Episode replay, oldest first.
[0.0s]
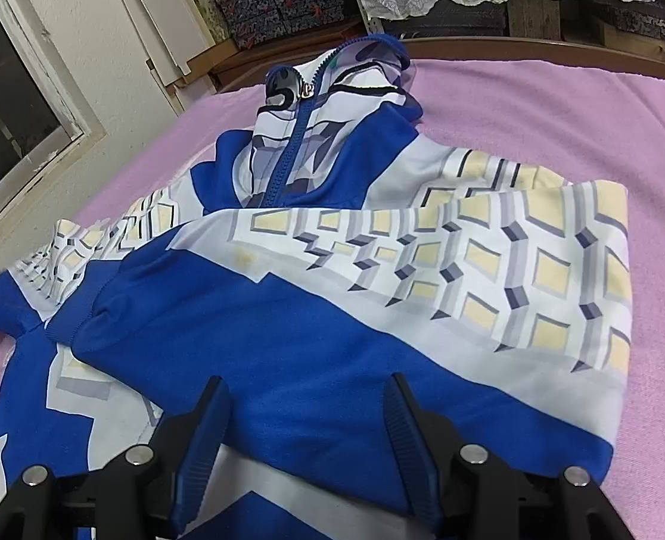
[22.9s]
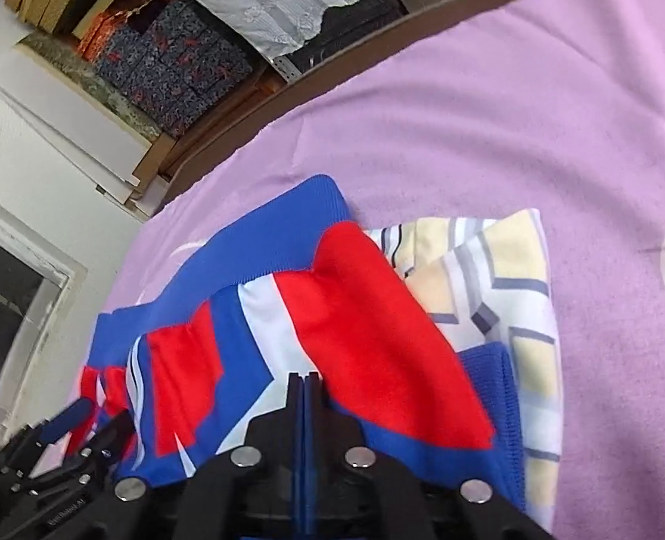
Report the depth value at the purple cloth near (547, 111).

0.155 m from the camera.

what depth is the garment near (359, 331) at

Roughly 0.125 m from the viewpoint.

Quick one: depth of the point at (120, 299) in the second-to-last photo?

Roughly 0.188 m from the viewpoint.

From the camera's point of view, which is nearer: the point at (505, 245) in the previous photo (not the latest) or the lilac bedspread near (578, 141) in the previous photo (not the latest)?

That would be the point at (505, 245) in the previous photo (not the latest).

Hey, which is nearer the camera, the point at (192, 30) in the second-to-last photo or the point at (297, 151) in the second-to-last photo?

The point at (297, 151) in the second-to-last photo is closer.

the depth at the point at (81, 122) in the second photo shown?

I'd estimate 1.050 m.

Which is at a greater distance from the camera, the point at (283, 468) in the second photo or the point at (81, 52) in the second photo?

The point at (81, 52) in the second photo is the more distant one.

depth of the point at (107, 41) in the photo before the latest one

It's roughly 0.888 m from the lens.

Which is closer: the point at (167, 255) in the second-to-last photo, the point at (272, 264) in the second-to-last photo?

I'd say the point at (272, 264) in the second-to-last photo.

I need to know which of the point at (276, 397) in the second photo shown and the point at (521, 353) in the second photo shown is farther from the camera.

The more distant is the point at (276, 397) in the second photo shown.

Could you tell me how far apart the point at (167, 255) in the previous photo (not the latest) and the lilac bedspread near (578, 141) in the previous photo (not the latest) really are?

About 0.276 m, straight-line.

